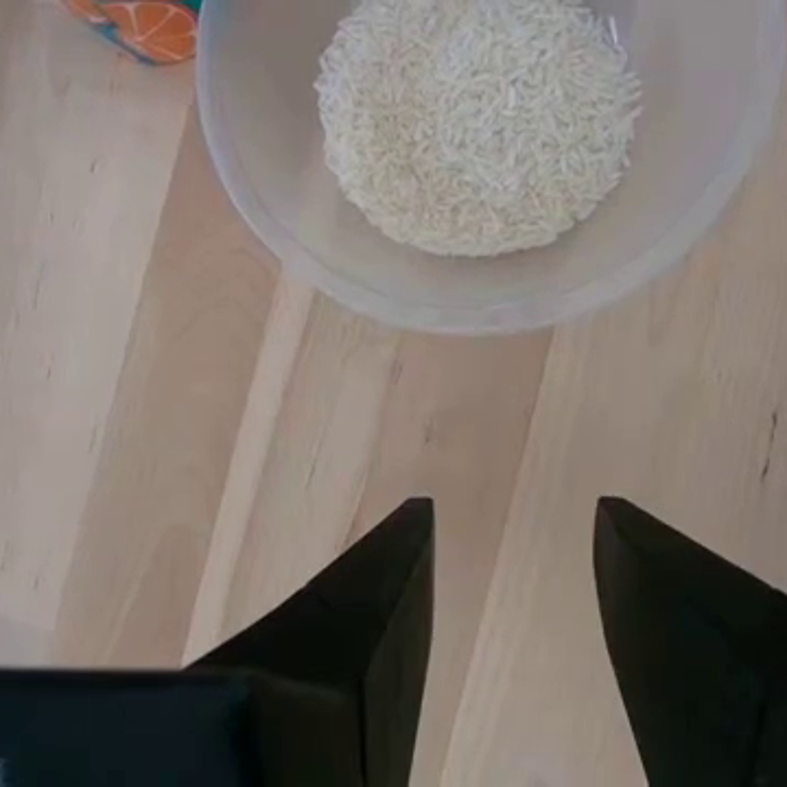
Q1. I want to point straight at the bowl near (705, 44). In my camera view, up or down? Answer in a sentence.
A1. Camera frame says up.

Q2. For alignment with the bowl, would you move the gripper left or right? Tell me briefly.
A2. Confirmed: right.

Q3. Does the TCP fall short of the bowl after 0.06 meters along its heading? Return a boolean.
A3. True

